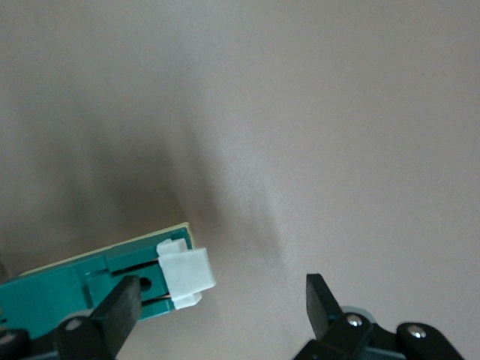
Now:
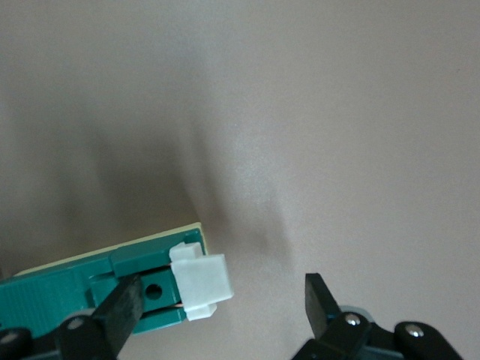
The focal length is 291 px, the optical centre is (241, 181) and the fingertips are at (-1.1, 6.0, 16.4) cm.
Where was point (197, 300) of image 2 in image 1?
[183, 290]
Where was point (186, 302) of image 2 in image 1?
[173, 293]
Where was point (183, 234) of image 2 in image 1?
[171, 232]
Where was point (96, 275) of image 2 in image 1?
[92, 272]
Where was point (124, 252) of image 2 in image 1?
[117, 250]
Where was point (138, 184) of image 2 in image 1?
[131, 187]
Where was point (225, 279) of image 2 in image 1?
[207, 269]
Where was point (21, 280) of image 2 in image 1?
[23, 279]
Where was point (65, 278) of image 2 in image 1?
[64, 275]
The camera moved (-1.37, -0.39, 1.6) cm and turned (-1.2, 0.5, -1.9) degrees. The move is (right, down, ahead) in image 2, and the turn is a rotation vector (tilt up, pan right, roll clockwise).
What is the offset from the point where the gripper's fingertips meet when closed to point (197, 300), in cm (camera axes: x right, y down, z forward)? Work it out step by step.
Match in image 1: (183, 290)
Lens distortion: small
With the camera's turn undone = (183, 290) rotated by (1.2, -0.5, 1.9) degrees = (177, 281)
Disparity in x = 177 - 197 = -20 px
Pixels from centre = 177 - 241 = -64 px
Depth = (focal length · move right - pixels from centre · move ahead) / disparity = (291 · (-1.37) - (-64) · 1.6) / (-20) = (-398.67 - (-102.4)) / (-20) = -296.27 / (-20) = 14.8 cm
Right of the camera = (x - centre x) · depth / focal length = (197 - 241) · 14.8 / 291 = -2.2 cm
Down from the camera = (y - centre y) · depth / focal length = (300 - 181) · 14.8 / 291 = 6.1 cm
From the fingertips = (right, down, depth) - fingertips = (-2.2, 6.1, 14.8) - (-1.1, 6.0, 16.4) = (-1.1, 0.1, -1.6) cm
Between the fingers? yes
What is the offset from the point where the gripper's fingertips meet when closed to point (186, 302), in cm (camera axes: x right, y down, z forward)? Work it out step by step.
Match in image 1: (173, 293)
Lens distortion: small
With the camera's turn undone = (173, 293) rotated by (1.2, -0.5, 1.9) degrees = (167, 284)
Disparity in x = 167 - 186 = -19 px
Pixels from centre = 167 - 241 = -74 px
Depth = (focal length · move right - pixels from centre · move ahead) / disparity = (291 · (-1.37) - (-74) · 1.6) / (-19) = (-398.67 - (-118.4)) / (-19) = -280.27 / (-19) = 14.8 cm
Right of the camera = (x - centre x) · depth / focal length = (186 - 241) · 14.8 / 291 = -2.8 cm
Down from the camera = (y - centre y) · depth / focal length = (302 - 181) · 14.8 / 291 = 6.2 cm
From the fingertips = (right, down, depth) - fingertips = (-2.8, 6.2, 14.8) - (-1.1, 6.0, 16.4) = (-1.7, 0.2, -1.6) cm
Between the fingers? yes
